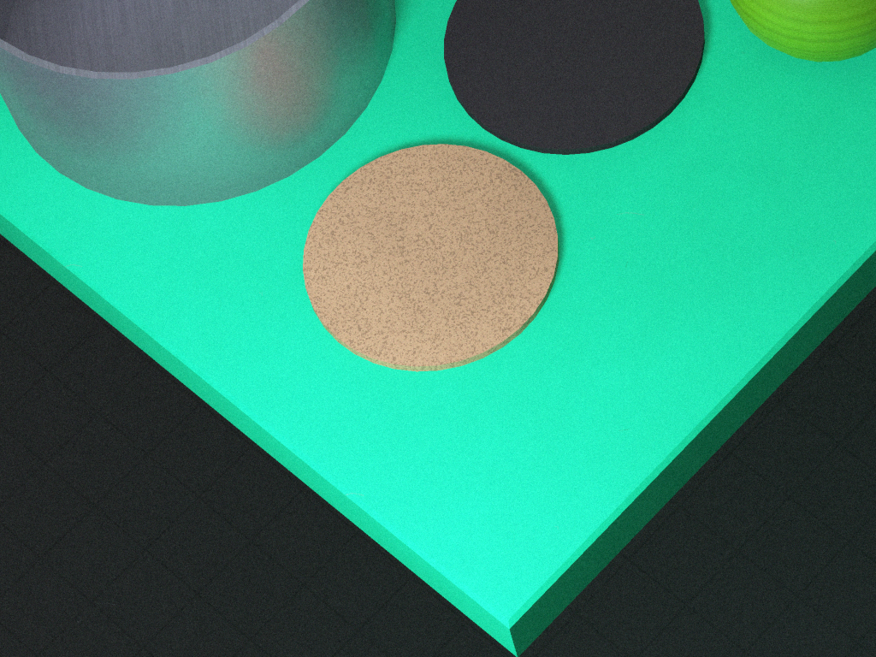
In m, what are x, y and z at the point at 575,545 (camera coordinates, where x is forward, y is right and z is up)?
(1.207, 0.050, -0.080)

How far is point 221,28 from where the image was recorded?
1338mm

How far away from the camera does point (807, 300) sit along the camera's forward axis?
1243 millimetres

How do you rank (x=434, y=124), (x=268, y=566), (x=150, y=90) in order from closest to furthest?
1. (x=150, y=90)
2. (x=434, y=124)
3. (x=268, y=566)

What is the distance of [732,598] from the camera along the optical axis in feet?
6.82

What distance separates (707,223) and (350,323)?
5.62 inches

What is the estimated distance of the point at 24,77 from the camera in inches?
49.09

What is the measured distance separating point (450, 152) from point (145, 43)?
14.1cm

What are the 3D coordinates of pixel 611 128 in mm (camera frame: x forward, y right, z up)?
(1288, 68, 78)

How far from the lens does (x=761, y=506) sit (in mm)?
2107

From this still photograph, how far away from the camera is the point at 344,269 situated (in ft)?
4.18

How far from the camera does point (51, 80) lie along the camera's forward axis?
1235 millimetres

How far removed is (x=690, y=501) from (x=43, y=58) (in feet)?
2.85

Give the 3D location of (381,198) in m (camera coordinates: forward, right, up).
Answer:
(1.287, -0.022, 0.051)

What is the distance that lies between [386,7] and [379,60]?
2.1 centimetres

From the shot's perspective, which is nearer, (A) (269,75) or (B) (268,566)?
(A) (269,75)

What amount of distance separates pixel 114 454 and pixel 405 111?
3.019ft

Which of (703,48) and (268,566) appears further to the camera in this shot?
(268,566)

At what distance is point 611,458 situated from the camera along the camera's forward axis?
1222mm

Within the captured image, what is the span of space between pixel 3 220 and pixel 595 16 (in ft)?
0.82

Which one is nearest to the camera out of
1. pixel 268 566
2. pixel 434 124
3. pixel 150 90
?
pixel 150 90

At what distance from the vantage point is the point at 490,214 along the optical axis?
1.28 m
